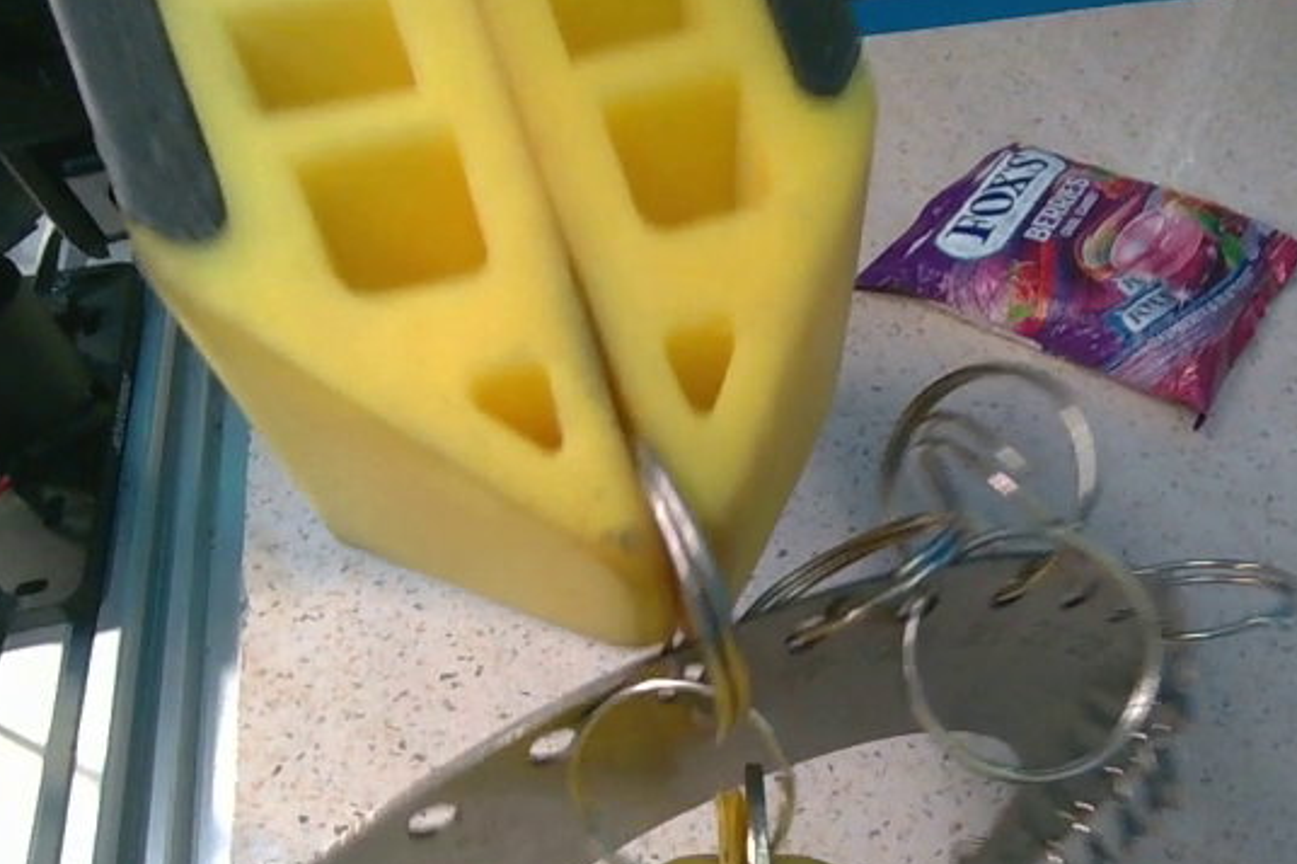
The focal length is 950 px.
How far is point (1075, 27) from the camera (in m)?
0.608
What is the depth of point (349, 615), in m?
0.329
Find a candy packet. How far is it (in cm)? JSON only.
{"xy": [1136, 281], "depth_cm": 39.8}
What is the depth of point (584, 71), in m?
0.063
